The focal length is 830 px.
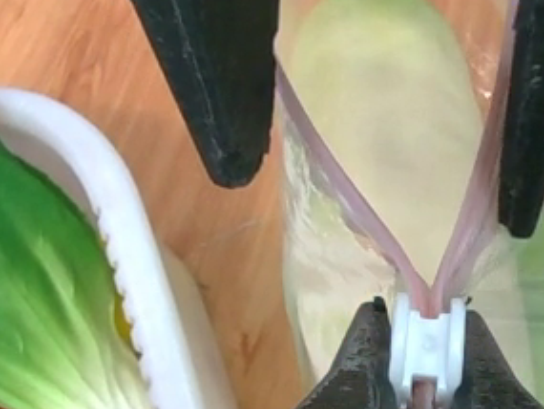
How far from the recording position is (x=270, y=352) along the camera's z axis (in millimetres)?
450

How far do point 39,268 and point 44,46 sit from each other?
0.25 metres

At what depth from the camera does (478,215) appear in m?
0.14

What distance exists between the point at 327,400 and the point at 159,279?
224 millimetres

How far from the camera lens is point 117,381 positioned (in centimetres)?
38.1

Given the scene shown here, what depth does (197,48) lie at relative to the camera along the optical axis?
0.387ft

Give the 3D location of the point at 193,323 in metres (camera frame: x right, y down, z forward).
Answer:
(-0.034, 0.055, 0.389)

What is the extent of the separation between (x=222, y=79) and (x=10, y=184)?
24.3 centimetres

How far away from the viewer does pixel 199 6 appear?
11.4 centimetres

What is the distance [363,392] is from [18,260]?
0.28 m

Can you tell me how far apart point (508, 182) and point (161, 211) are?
39.2 centimetres

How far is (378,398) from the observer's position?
98 millimetres

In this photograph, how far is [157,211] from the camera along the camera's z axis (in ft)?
1.64

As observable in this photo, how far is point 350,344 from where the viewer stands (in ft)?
0.39

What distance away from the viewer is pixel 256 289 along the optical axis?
46.4 cm

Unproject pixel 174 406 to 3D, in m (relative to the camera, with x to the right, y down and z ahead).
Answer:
(-0.032, 0.070, 0.297)

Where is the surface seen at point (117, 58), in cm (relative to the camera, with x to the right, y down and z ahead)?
(-9.3, -9.1, 54.5)
